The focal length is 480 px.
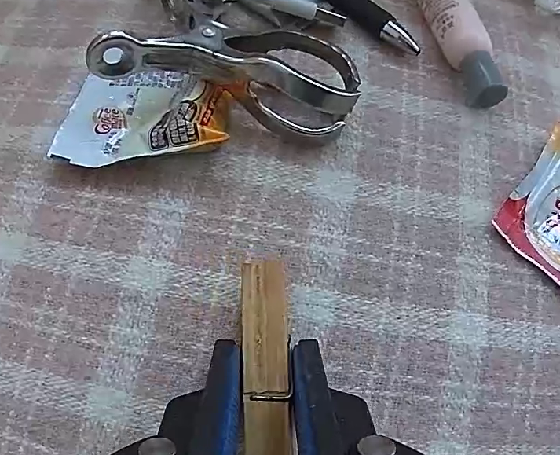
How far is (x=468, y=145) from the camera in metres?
0.161

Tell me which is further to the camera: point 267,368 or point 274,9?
point 274,9

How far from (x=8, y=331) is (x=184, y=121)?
0.270 ft

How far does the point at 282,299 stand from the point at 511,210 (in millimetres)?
85

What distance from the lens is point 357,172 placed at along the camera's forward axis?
152 mm

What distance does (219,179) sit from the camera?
0.147 meters

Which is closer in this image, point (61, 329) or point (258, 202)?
point (61, 329)

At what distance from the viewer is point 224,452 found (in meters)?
0.080

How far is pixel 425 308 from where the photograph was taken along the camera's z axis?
135 mm

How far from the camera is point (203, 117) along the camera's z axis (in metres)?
0.146

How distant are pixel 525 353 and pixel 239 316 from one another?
0.088 metres

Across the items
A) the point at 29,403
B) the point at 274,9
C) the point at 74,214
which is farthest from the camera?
the point at 274,9

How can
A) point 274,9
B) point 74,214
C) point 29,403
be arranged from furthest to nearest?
1. point 274,9
2. point 74,214
3. point 29,403

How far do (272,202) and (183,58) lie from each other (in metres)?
0.053

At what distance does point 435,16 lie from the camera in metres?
0.173

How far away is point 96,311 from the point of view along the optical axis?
0.128 m

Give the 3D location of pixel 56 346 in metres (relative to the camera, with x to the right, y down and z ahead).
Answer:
(-0.063, 0.033, 0.123)

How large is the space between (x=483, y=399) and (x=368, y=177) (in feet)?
0.253

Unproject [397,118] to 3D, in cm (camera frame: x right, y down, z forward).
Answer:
(4.1, -3.8, 16.3)

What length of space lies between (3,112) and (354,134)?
0.127 m

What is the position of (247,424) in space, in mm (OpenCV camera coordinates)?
(-8, 48, 110)

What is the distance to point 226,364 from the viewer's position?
0.107 m

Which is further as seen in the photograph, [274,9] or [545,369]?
[274,9]
